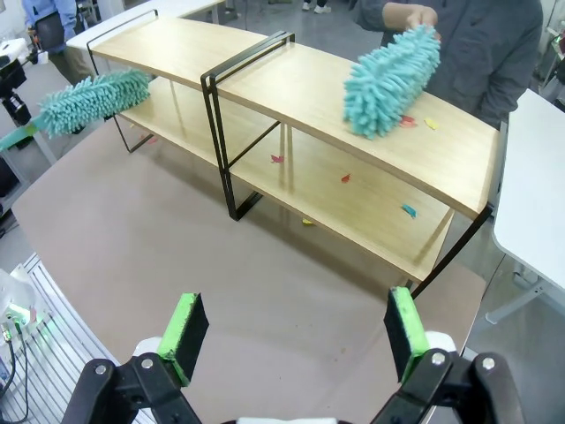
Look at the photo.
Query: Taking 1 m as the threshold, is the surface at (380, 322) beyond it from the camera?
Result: no
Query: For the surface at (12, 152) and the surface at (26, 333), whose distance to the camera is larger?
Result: surface at (12, 152)
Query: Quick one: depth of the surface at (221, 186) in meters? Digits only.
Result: 0.77
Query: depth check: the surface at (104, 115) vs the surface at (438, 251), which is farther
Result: surface at (104, 115)
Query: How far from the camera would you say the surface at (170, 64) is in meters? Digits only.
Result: 0.48
